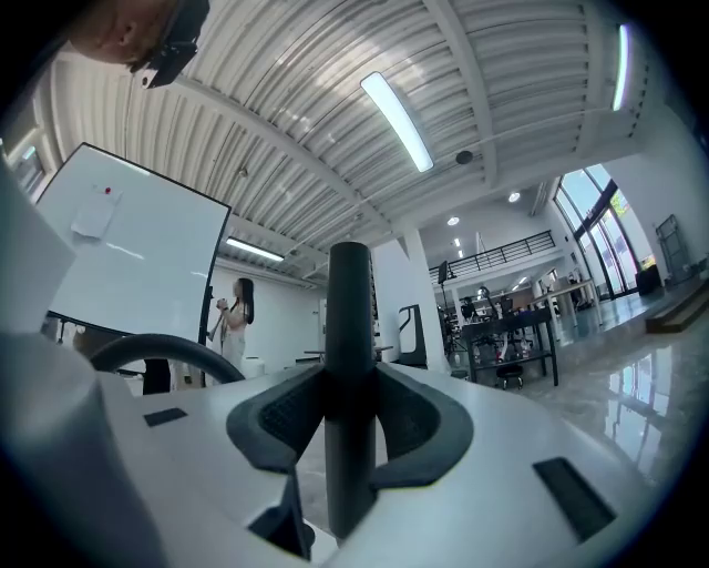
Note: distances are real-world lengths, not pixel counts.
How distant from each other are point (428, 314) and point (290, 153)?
2.74 meters

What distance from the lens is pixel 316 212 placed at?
273.7 centimetres

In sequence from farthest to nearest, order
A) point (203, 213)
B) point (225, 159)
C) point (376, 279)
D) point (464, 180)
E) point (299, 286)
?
point (299, 286)
point (376, 279)
point (464, 180)
point (225, 159)
point (203, 213)

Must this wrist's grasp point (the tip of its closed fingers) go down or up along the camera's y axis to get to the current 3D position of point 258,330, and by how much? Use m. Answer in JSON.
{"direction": "down", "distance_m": 1.208}

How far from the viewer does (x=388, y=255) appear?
394.7 cm

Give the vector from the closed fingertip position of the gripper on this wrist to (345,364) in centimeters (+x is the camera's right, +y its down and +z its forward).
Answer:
(0.3, 0.7, 0.6)

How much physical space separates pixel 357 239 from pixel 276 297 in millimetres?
2789

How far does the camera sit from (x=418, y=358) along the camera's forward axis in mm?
2534

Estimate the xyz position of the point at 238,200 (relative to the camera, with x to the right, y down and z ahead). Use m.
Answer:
(-1.788, -1.288, 2.228)

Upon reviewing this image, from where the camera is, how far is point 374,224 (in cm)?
317.5

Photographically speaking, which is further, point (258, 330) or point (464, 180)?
point (258, 330)

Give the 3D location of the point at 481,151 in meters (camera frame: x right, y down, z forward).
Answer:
(1.750, -1.738, 1.562)

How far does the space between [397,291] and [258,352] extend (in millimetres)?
3707

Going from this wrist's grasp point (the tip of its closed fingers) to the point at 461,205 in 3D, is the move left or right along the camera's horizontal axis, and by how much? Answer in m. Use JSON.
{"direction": "right", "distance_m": 1.810}

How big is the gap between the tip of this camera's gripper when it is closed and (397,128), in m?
1.91

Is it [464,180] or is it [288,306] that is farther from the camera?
[288,306]

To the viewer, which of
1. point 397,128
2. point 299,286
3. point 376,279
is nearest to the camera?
point 397,128

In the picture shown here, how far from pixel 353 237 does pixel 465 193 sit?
227.7 cm

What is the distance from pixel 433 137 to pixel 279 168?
197.1cm

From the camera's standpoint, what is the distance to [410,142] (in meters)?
1.35

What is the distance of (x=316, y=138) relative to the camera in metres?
1.55

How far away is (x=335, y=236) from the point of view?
11.357 ft

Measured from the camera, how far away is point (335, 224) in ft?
10.15

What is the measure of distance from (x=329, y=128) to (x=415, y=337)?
321.0 cm

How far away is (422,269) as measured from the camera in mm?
2587

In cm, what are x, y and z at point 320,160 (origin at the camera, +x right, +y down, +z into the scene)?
(-38.0, -152.6, 183.4)
